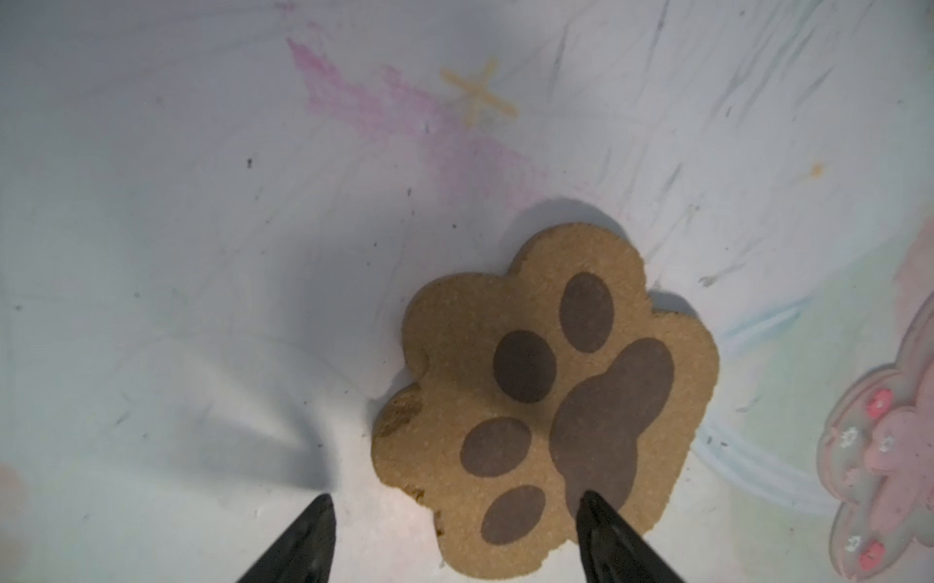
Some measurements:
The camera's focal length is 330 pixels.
* **fingertip centering move for the paw coaster at (546, 404):** Right: 0.030 meters; up: 0.011 meters
* **viewer distance to the paw coaster at (546, 404):** 0.111 meters
